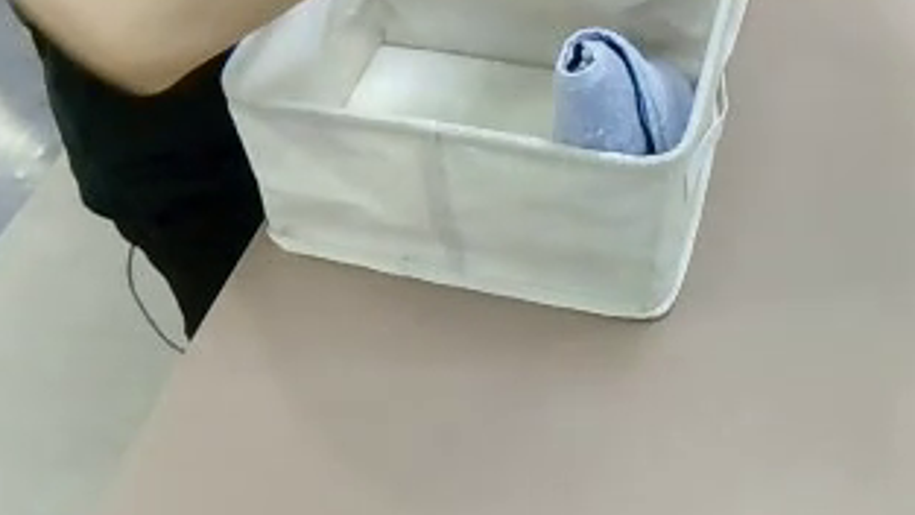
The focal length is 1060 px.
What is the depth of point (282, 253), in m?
0.707
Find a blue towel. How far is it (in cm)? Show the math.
Position in the image: (627, 103)
Edge pixels: (616, 150), (630, 42)
Apparent span = √((630 - 616)² + (150 - 42)²) = 109 px
Physical span ≈ 5.9 cm
Depth = focal length × physical span / apparent span = 1060 × 5.9 / 109 = 57.4 cm
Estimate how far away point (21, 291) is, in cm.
181.6
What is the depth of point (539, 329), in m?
0.664
